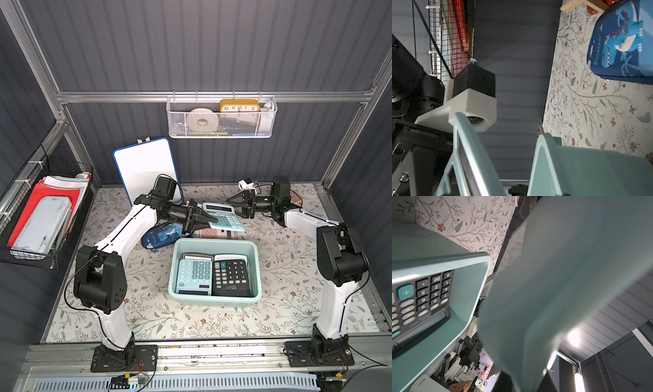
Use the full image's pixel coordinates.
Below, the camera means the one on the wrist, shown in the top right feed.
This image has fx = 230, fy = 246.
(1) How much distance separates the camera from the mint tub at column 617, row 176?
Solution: 28.8 cm
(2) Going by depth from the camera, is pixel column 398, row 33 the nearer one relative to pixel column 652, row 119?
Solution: nope
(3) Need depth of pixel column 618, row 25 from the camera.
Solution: 33.4 cm
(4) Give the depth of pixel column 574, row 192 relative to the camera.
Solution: 25.3 cm
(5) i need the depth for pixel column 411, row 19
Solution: 64.4 cm
